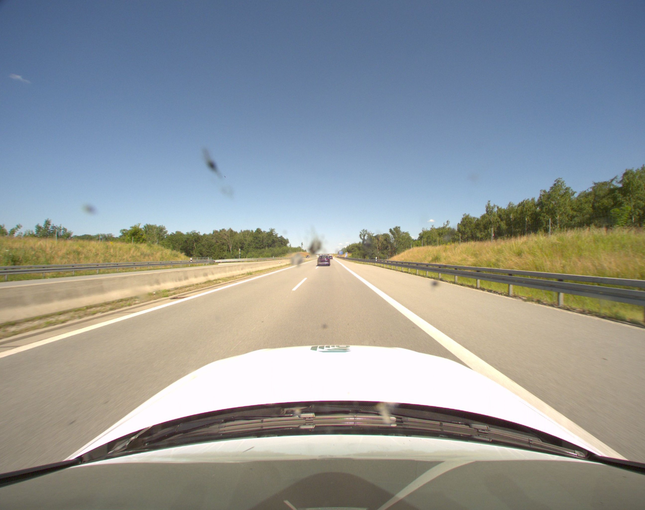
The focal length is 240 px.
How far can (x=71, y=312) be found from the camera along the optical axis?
6.39 metres

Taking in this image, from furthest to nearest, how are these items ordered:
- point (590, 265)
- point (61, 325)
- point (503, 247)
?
point (503, 247) → point (590, 265) → point (61, 325)

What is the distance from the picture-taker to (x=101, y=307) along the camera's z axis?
7.10 metres

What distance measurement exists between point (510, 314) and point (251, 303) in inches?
287

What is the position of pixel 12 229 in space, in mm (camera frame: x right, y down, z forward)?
(-33829, -2515, 25977)

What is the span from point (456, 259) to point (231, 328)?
63.2 feet

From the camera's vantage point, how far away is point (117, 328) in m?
5.30

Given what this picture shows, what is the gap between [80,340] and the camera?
446cm

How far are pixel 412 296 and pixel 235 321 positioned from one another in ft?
20.1

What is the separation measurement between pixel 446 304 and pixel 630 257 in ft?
25.9

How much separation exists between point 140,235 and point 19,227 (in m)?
13.6

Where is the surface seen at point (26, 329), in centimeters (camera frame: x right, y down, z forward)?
(-624, 156, 502)

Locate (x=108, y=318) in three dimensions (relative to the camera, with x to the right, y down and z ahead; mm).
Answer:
(-5585, 1632, 6170)

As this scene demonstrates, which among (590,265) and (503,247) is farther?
(503,247)

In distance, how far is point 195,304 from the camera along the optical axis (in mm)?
7768

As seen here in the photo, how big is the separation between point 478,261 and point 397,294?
10367 millimetres

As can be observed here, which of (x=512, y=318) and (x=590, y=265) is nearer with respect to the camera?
(x=512, y=318)

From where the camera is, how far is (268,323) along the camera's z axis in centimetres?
550

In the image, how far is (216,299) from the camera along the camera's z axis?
857 centimetres

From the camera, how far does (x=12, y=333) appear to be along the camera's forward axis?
475 centimetres

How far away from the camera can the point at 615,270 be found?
866cm

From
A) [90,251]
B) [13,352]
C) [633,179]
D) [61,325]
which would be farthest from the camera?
[633,179]

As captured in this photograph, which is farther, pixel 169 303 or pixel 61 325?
pixel 169 303
